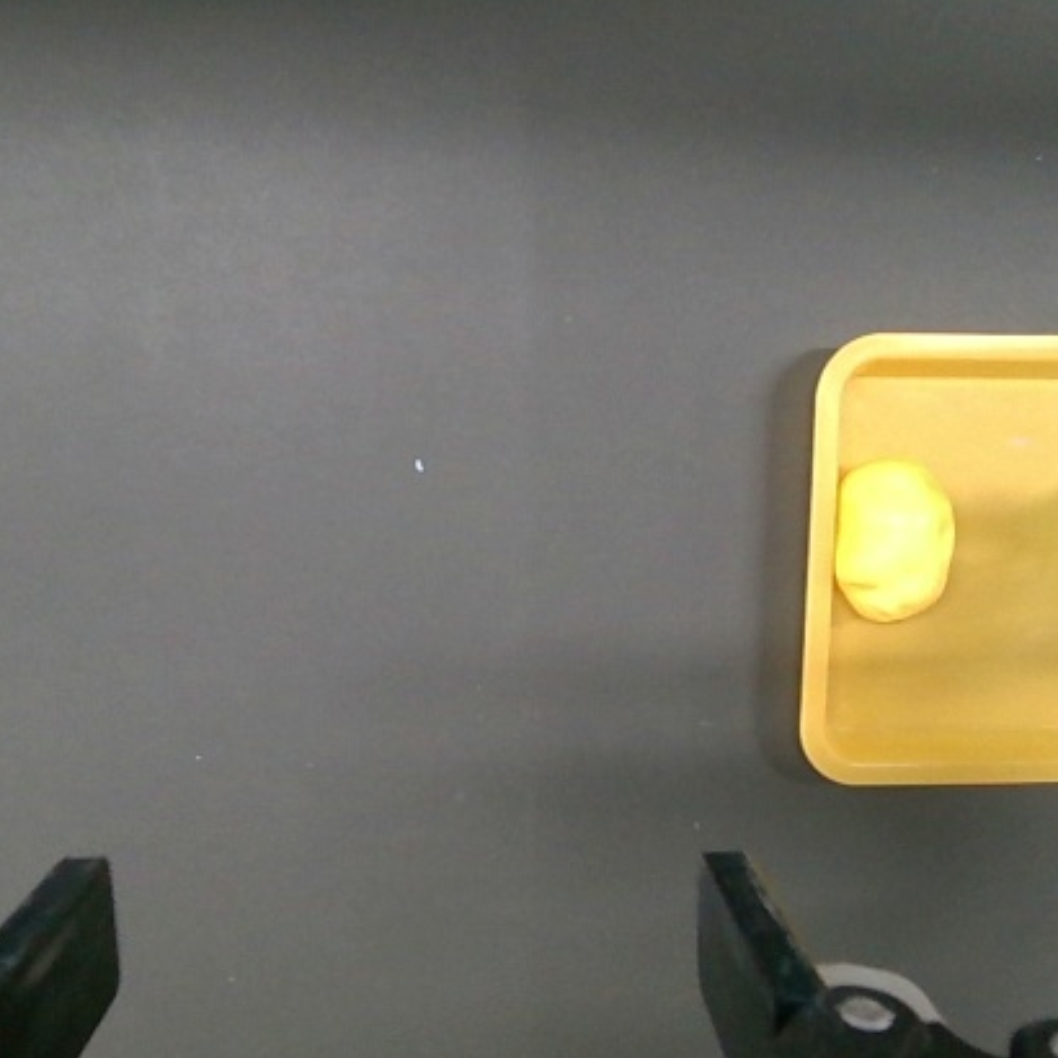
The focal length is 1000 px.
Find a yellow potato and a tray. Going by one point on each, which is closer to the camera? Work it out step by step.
Yellow potato: at (896, 532), depth ≈ 54.5 cm
Tray: at (1041, 674), depth ≈ 60.6 cm
Depths: 54.5 < 60.6
Answer: yellow potato
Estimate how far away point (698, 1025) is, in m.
0.630
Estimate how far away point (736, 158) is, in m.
0.565
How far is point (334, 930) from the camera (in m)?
0.614
